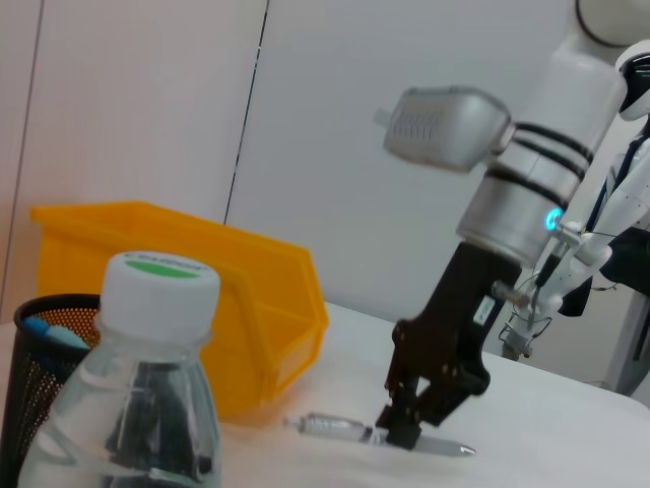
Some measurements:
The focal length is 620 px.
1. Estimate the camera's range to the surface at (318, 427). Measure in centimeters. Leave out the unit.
45.8
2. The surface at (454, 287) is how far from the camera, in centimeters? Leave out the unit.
43.2
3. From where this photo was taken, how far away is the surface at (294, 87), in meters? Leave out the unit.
0.874
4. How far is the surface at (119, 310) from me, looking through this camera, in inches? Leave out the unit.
6.6
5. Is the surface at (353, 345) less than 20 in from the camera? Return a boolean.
false
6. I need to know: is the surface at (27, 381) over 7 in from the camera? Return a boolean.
true
